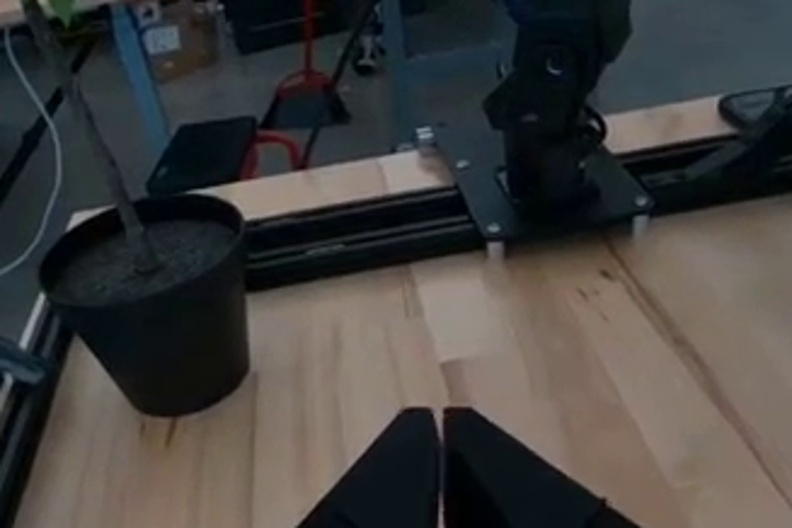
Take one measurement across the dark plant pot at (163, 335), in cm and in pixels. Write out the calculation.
Actual size ≈ 10.1 cm
Opposite edges: (58, 310), (244, 303)
Apparent size = √((244 - 58)² + (310 - 303)²) = 186 px
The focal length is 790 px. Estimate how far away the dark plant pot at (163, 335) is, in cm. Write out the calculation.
Depth = focal length · actual size / apparent size = 790 · 10.1 / 186 = 42.9 cm
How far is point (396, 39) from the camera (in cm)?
227.4
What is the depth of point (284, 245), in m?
0.599
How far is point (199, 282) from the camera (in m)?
0.422
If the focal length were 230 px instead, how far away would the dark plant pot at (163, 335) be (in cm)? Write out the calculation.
Depth = focal length · actual size / apparent size = 230 · 10.1 / 186 = 12.5 cm
